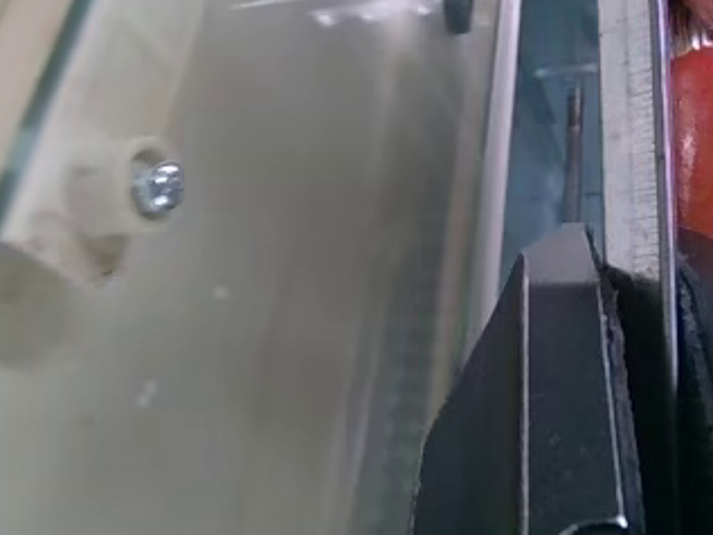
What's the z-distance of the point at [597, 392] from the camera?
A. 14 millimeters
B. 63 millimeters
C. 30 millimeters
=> B
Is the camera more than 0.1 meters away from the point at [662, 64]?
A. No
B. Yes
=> A
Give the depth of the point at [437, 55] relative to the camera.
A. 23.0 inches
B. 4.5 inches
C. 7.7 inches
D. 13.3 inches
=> D
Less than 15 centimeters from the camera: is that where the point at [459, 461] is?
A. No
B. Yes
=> B
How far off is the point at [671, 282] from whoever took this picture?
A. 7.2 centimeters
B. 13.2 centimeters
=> A
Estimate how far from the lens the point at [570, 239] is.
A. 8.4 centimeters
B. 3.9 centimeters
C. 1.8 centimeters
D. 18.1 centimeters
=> A
